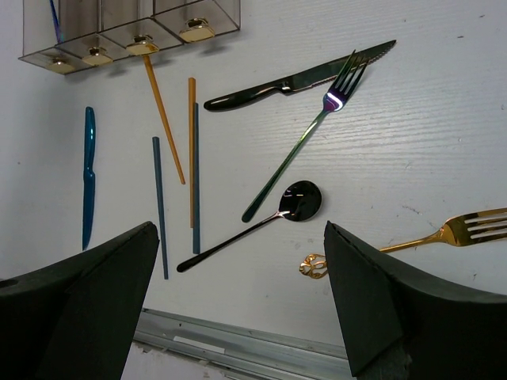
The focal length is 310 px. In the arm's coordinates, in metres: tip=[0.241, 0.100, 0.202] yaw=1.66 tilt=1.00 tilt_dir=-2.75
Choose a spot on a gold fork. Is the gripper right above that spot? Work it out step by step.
Gold fork: pixel (472, 229)
Going straight down, the gripper lands at: (324, 219)
Offset right in the image ≈ 0.130 m
Offset up in the image ≈ -0.007 m
Image right, in the arm's axes = (cos(yaw), sin(yaw)) = (cos(1.66), sin(1.66)) = (-0.089, 0.996)
Image up, in the arm's axes = (-sin(yaw), cos(yaw)) = (-0.996, -0.089)
Move = offset right × image right + offset up × image up = 0.130 × (-0.089, 0.996) + (-0.007) × (-0.996, -0.089) = (-0.005, 0.130) m
New position = tip + move = (0.241, 0.100) + (-0.005, 0.130) = (0.236, 0.230) m
Length of the move = √((-0.005)² + 0.130²) = 0.130 m
Lined up (within 0.02 m)? 0.130 ≥ 0.02, so no
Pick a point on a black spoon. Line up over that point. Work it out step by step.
Black spoon: pixel (302, 199)
Going straight down, the gripper lands at: (324, 219)
Offset right in the image ≈ -0.018 m
Offset up in the image ≈ 0.020 m
Image right, in the arm's axes = (cos(yaw), sin(yaw)) = (cos(1.66), sin(1.66)) = (-0.089, 0.996)
Image up, in the arm's axes = (-sin(yaw), cos(yaw)) = (-0.996, -0.089)
Move = offset right × image right + offset up × image up = -0.018 × (-0.089, 0.996) + 0.020 × (-0.996, -0.089) = (-0.018, -0.020) m
New position = tip + move = (0.241, 0.100) + (-0.018, -0.020) = (0.223, 0.080) m
Length of the move = √((-0.018)² + (-0.020)²) = 0.027 m
Already lined up (within 0.02 m)? 0.027 ≥ 0.02, so no
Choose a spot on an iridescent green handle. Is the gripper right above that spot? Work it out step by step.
Iridescent green handle: pixel (254, 206)
Going straight down, the gripper lands at: (324, 219)
Offset right in the image ≈ -0.079 m
Offset up in the image ≈ 0.013 m
Image right, in the arm's axes = (cos(yaw), sin(yaw)) = (cos(1.66), sin(1.66)) = (-0.089, 0.996)
Image up, in the arm's axes = (-sin(yaw), cos(yaw)) = (-0.996, -0.089)
Move = offset right × image right + offset up × image up = -0.079 × (-0.089, 0.996) + 0.013 × (-0.996, -0.089) = (-0.006, -0.080) m
New position = tip + move = (0.241, 0.100) + (-0.006, -0.080) = (0.235, 0.020) m
Length of the move = √((-0.006)² + (-0.080)²) = 0.080 m
Lined up (within 0.02 m)? 0.080 ≥ 0.02, so no
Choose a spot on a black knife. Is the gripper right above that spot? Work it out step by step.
Black knife: pixel (322, 73)
Going straight down, the gripper lands at: (324, 219)
Offset right in the image ≈ 0.001 m
Offset up in the image ≈ 0.154 m
Image right, in the arm's axes = (cos(yaw), sin(yaw)) = (cos(1.66), sin(1.66)) = (-0.089, 0.996)
Image up, in the arm's axes = (-sin(yaw), cos(yaw)) = (-0.996, -0.089)
Move = offset right × image right + offset up × image up = 0.001 × (-0.089, 0.996) + 0.154 × (-0.996, -0.089) = (-0.153, -0.013) m
New position = tip + move = (0.241, 0.100) + (-0.153, -0.013) = (0.088, 0.087) m
Length of the move = √((-0.153)² + (-0.013)²) = 0.154 m
Lined up (within 0.02 m)? 0.154 ≥ 0.02, so no
